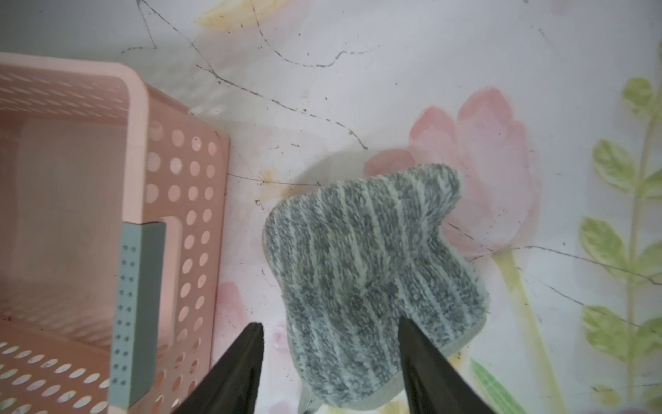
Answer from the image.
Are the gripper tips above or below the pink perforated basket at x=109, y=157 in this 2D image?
Below.
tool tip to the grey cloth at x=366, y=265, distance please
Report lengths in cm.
Around 3.6 cm.
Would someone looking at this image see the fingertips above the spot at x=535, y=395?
Yes.
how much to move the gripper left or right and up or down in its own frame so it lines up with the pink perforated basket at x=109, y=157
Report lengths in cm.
Left 19.5 cm, up 3.0 cm.
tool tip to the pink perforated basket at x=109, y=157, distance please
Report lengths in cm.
Around 23.9 cm.
